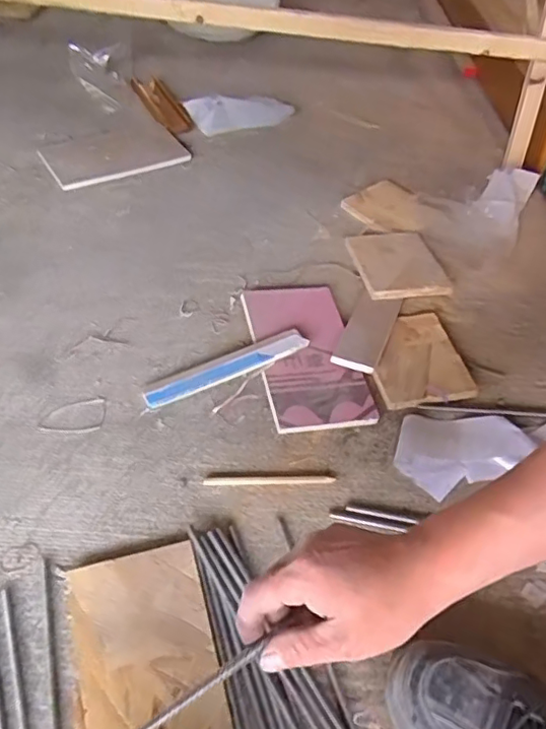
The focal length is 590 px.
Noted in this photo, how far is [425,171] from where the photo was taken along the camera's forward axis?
3.627 feet

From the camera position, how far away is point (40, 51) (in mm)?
1328

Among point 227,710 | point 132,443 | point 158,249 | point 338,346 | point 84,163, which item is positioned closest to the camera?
point 227,710

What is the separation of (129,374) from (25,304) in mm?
182

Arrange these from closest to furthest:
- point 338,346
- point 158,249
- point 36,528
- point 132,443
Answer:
1. point 36,528
2. point 132,443
3. point 338,346
4. point 158,249

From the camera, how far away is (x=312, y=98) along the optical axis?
50.33 inches

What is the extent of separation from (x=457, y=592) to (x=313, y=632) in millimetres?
89

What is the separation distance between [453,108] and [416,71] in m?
0.156

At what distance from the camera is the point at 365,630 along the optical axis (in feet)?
1.115

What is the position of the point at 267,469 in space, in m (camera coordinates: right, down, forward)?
(-0.006, 0.108, 0.610)

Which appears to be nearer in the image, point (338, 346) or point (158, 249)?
point (338, 346)

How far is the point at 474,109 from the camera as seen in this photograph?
128.2 centimetres

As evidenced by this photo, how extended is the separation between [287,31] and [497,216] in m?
0.426

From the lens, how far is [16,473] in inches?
22.83

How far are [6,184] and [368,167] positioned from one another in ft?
2.052

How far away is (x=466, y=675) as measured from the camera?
0.447 metres

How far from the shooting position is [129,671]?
0.456 metres

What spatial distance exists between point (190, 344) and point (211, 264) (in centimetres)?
16.3

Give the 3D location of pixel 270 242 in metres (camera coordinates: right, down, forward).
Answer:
(-0.004, -0.182, 0.882)

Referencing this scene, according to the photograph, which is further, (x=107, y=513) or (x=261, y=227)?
(x=261, y=227)

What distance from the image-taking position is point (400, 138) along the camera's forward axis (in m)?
1.159

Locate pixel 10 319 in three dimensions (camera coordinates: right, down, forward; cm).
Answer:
(-32.1, -5.5, 72.2)

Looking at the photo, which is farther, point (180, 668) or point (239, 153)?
point (239, 153)
